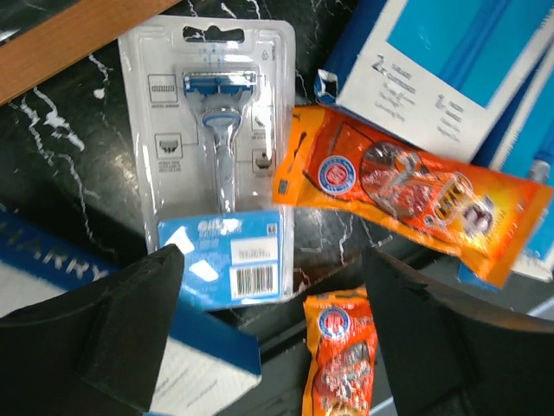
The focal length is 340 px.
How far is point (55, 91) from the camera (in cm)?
19.4
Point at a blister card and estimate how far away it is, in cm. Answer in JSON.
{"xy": [210, 81], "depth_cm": 20.2}
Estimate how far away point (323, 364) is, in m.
0.268
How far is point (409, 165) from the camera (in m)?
0.214
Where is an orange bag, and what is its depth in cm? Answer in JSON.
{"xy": [476, 214], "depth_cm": 21.6}
